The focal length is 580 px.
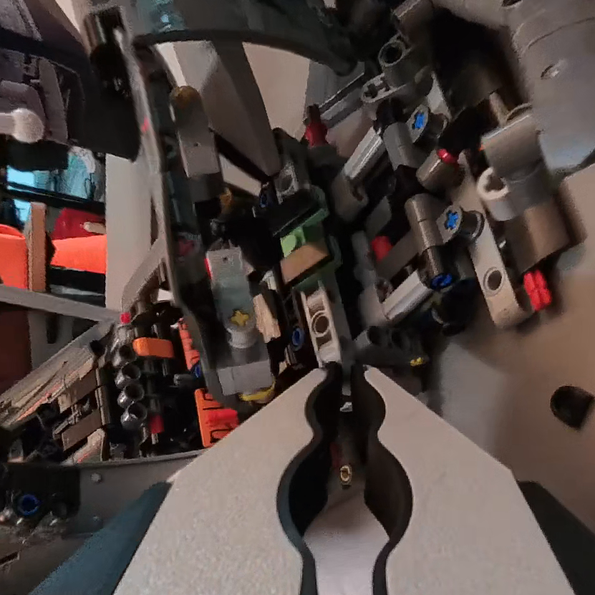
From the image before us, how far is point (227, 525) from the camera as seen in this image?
0.082 metres

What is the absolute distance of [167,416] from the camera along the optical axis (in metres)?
0.216

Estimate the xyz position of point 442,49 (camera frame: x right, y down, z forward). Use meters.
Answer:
(0.040, -0.063, 0.171)

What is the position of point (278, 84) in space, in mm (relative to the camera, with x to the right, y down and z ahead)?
(-6, -86, 281)

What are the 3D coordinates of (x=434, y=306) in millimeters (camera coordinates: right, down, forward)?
(37, 4, 152)

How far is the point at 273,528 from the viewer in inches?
3.18

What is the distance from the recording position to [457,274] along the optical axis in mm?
147

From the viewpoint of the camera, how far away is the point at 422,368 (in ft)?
0.548

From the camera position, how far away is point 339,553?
19.1 cm

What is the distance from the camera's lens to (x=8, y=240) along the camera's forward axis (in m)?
1.667

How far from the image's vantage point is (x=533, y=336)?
0.446 ft

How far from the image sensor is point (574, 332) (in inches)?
4.96
